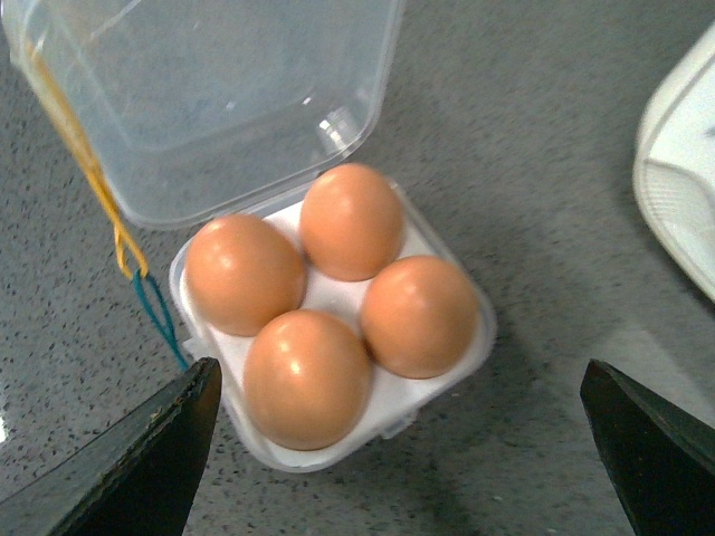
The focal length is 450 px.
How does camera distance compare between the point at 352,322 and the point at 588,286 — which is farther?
the point at 588,286

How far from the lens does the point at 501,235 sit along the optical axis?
0.233 meters

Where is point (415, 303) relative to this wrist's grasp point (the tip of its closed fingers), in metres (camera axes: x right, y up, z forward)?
(0.010, 0.013, 0.044)

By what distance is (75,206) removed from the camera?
8.58 inches

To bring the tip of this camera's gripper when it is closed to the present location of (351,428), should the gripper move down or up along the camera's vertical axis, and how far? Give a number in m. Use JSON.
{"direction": "down", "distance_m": 0.027}

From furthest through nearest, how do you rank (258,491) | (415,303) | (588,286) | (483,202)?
(483,202)
(588,286)
(258,491)
(415,303)

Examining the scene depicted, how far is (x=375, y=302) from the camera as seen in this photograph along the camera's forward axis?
0.151m

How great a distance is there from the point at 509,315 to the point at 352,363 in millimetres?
104

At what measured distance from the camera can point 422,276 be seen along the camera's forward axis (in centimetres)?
14.7

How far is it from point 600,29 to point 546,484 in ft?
1.060

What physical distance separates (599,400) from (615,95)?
0.272m

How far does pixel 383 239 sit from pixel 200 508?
0.121 m

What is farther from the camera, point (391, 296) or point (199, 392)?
point (391, 296)

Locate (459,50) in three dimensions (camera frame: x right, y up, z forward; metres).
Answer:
(0.070, 0.154, 0.305)

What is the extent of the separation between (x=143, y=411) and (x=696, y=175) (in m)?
0.221

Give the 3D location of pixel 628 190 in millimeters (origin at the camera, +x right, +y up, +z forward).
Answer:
(155, 48, 254)

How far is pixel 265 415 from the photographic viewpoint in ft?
0.442

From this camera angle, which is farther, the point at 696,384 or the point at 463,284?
the point at 696,384

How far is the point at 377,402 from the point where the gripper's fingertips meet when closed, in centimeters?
5.8

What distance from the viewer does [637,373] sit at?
0.662 ft

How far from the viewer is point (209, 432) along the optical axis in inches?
3.74

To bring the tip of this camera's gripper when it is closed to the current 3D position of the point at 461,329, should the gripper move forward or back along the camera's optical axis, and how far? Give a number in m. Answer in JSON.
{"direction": "forward", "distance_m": 0.049}

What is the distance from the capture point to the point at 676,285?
0.226 m

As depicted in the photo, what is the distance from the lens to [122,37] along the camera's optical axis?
124mm

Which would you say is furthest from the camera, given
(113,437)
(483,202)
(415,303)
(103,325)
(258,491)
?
(483,202)

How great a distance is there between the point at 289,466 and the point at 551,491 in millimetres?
107

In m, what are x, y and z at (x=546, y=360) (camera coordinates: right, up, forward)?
(0.086, -0.040, 0.202)
